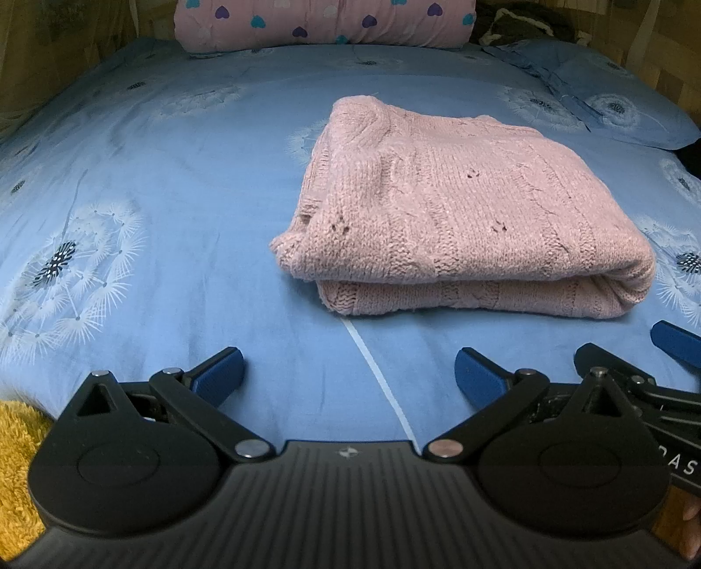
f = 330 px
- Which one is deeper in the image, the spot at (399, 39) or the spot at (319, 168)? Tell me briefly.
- The spot at (399, 39) is more distant.
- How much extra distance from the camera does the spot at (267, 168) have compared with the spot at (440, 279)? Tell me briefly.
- Looks like 14.3 cm.
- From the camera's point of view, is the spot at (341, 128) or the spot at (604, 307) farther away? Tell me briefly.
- That's the spot at (341, 128).
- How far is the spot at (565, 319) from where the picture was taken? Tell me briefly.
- 16.3 cm, roughly.
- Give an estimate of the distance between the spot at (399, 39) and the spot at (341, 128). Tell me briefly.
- About 77.7 cm.
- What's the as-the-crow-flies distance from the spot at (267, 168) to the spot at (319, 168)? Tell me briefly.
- About 11.9 cm.
